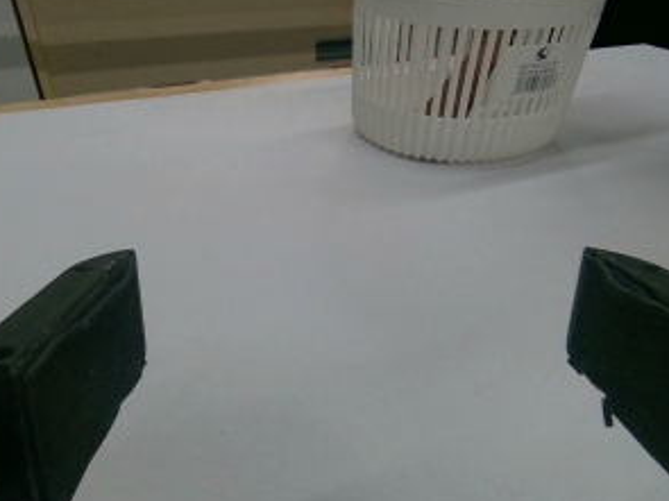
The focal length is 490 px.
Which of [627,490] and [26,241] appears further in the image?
[26,241]

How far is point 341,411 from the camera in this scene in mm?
161

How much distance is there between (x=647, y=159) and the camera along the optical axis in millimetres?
337

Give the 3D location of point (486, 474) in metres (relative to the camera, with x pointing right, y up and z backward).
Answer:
(0.044, -0.065, -0.146)

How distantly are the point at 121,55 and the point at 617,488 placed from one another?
4.733ft

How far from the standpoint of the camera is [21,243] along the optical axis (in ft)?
0.746

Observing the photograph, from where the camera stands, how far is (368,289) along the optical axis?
0.700ft

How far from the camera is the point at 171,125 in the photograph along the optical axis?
0.355 meters

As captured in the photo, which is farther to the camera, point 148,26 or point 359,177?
point 148,26

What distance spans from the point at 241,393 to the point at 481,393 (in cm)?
8.1

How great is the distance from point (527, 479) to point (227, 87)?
1.419 feet

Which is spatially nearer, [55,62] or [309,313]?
[309,313]

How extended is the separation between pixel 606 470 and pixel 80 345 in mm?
150

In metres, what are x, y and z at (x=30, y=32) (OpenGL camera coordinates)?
(-0.749, 0.537, -1.151)

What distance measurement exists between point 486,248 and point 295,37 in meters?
1.413

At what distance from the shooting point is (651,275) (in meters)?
0.083

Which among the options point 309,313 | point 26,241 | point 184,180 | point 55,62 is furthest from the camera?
point 55,62

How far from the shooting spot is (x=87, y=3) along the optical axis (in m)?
1.174

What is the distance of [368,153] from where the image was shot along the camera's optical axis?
1.075 feet

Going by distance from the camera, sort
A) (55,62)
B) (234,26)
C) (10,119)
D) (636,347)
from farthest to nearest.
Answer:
(234,26) → (55,62) → (10,119) → (636,347)

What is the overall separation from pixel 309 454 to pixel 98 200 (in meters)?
0.191

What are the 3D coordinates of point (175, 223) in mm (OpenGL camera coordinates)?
(-82, 14, -249)

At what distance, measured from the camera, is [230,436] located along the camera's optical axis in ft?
0.496
